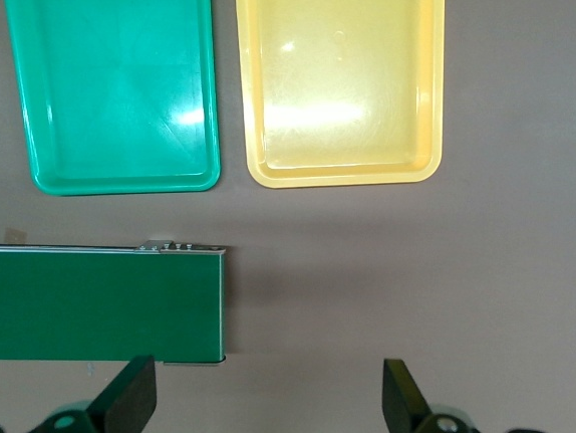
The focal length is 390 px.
[request] What's the range from the camera to the spot at pixel <15, 185>?
[A] 224.4 cm
[B] 111.2 cm
[C] 55.1 cm
[D] 27.3 cm
[reply] C
[request] From the camera, how far is the spot at pixel <495, 21>?
[A] 24.7 cm
[B] 233.2 cm
[C] 52.2 cm
[D] 110.3 cm
[reply] C
[request] How much distance separates the camera from the spot at pixel <107, 28>?
[A] 52.1 cm
[B] 245.2 cm
[C] 113.1 cm
[D] 24.0 cm
[reply] A
